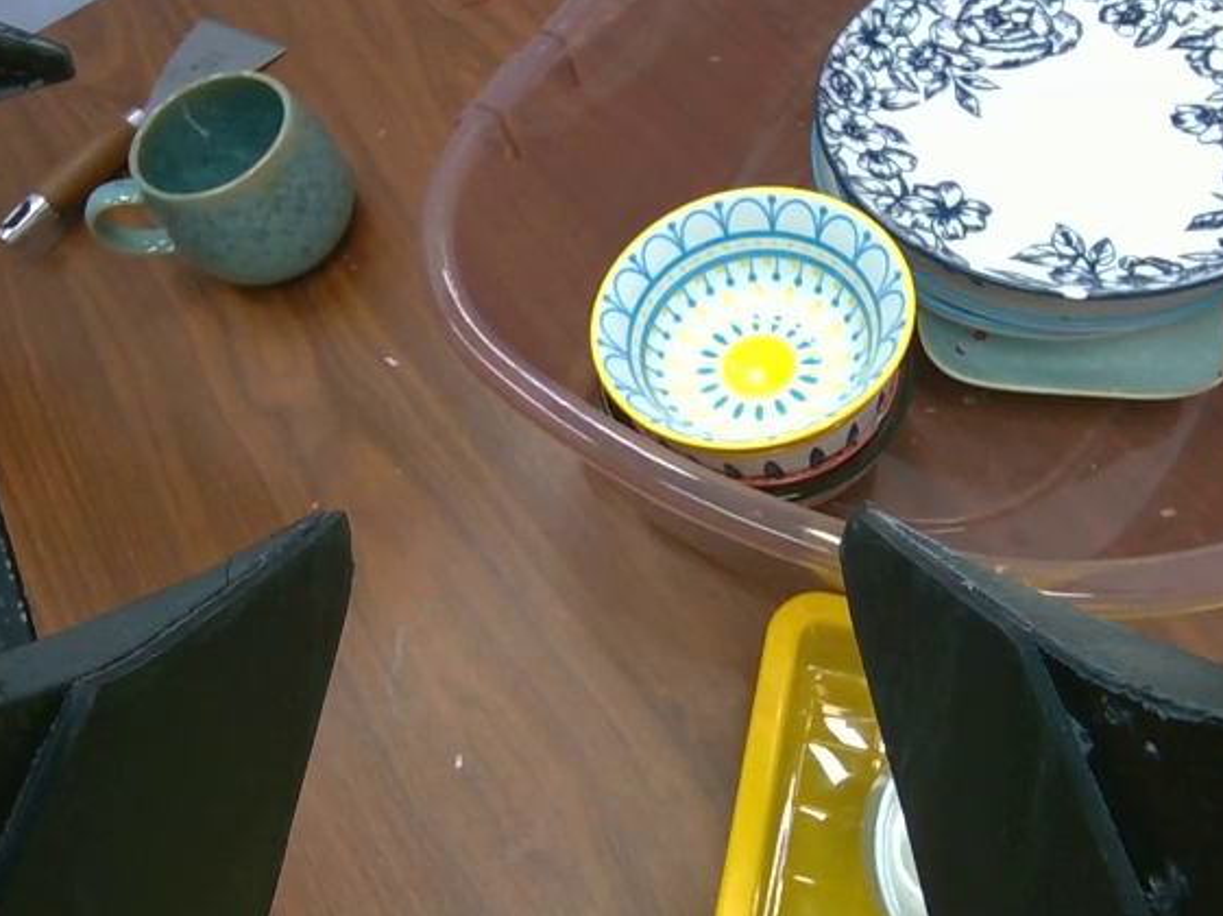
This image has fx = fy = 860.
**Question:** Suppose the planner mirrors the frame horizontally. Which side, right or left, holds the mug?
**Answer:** right

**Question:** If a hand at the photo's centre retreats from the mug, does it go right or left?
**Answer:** right

